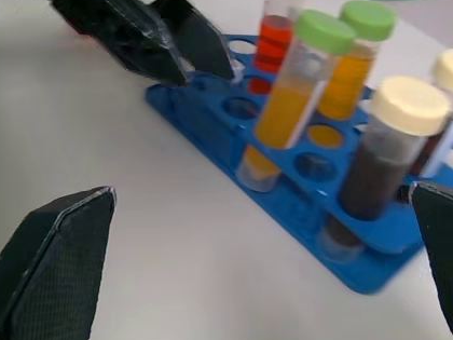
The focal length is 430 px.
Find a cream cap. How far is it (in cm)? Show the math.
Location: (410, 106)
Edge pixels: (377, 89), (444, 123)
Size in pixels = sqrt((444 - 377)**2 + (123 - 89)**2) = 75 px
Real size ~ 3.4 cm
Depth = focal length * real size / size in pixels = 430 * 3.4 / 75 = 19.5 cm
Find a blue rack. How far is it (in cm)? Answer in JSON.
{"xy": [214, 111], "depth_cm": 28.7}
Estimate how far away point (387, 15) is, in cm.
27.2
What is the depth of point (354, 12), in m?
0.265
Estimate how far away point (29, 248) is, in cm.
6.7
